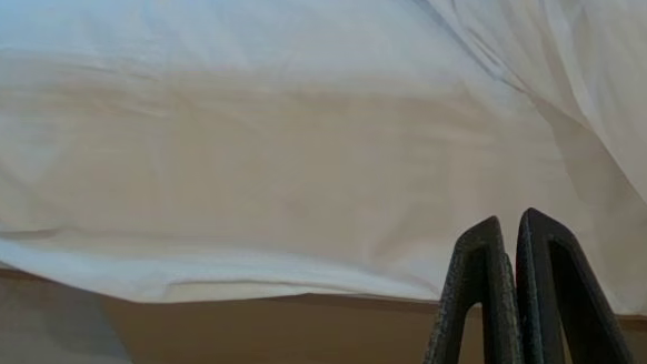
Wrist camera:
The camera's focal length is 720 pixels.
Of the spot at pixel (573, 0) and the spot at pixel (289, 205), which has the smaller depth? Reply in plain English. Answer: Looking at the spot at pixel (573, 0) and the spot at pixel (289, 205), the camera sits closer to the spot at pixel (573, 0).
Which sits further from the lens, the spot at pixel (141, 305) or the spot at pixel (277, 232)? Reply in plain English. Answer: Comparing how far the spot at pixel (277, 232) and the spot at pixel (141, 305) are from the camera, the farther is the spot at pixel (141, 305).
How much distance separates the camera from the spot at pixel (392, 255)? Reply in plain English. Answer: The photo places the spot at pixel (392, 255) at a depth of 28.4 inches.
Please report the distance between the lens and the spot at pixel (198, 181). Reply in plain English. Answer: From the viewpoint of this photo, the spot at pixel (198, 181) is 29.5 inches away.
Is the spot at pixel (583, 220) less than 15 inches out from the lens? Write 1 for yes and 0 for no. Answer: 0
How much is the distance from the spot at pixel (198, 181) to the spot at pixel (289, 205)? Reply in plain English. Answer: The 3D distance between the spot at pixel (198, 181) and the spot at pixel (289, 205) comes to 3.7 inches.
